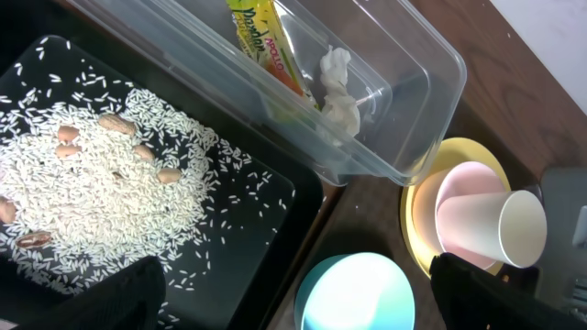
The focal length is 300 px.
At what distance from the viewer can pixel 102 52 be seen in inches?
9.21

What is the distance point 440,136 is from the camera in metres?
0.24

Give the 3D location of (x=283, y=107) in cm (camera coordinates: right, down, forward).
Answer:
(-0.9, -4.2, 21.6)

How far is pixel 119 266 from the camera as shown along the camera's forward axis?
0.23 meters

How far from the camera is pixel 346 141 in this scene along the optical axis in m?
0.21

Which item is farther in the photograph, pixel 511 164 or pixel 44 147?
pixel 511 164

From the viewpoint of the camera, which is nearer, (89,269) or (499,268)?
(89,269)

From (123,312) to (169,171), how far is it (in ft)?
0.63

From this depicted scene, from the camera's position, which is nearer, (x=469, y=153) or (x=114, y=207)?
(x=114, y=207)

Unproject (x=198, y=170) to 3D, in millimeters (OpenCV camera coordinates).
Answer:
(-86, 5, 262)

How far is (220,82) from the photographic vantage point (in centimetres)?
23.6

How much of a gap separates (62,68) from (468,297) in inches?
11.57

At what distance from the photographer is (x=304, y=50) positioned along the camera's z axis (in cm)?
31.3

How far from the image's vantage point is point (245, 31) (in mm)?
270

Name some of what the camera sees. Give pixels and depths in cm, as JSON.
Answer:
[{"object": "white cup", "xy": [503, 230], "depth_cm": 28.0}, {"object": "pink bowl", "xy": [463, 187], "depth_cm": 35.3}]

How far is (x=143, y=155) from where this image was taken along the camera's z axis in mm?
244

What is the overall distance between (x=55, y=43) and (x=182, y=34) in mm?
120

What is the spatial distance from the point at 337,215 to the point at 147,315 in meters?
0.24
